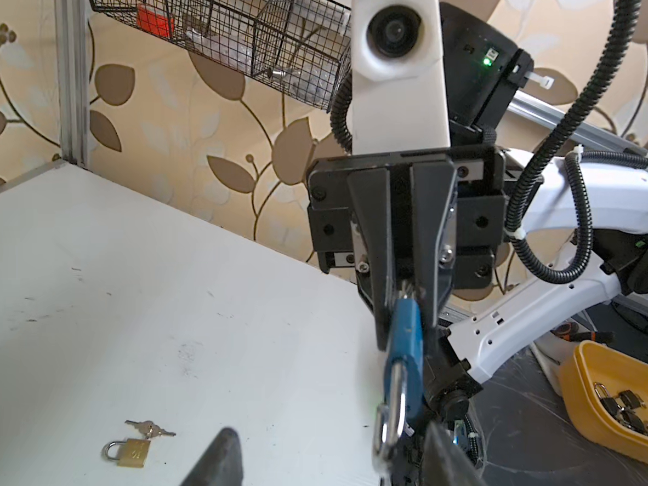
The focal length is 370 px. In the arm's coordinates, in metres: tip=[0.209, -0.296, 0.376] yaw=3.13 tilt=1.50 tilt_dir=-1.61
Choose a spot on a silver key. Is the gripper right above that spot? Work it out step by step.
Silver key: pixel (151, 432)
Where the gripper would land: below the image
Gap right in the image ≈ -0.103 m
Gap up in the image ≈ 0.200 m
Image right, in the arm's axes = (cos(yaw), sin(yaw)) = (cos(3.13), sin(3.13)) = (-1.000, 0.012)
Image up, in the arm's axes = (-sin(yaw), cos(yaw)) = (-0.012, -1.000)
Move = gap right × image right + gap up × image up = -0.103 × (-1.000, 0.012) + 0.200 × (-0.012, -1.000) = (0.101, -0.201) m
New position = tip + move = (0.209, -0.296) + (0.101, -0.201) = (0.310, -0.497) m
Length of the move = √(0.101² + (-0.201)²) = 0.225 m
Lined up (within 0.02 m)? 0.225 ≥ 0.02, so no
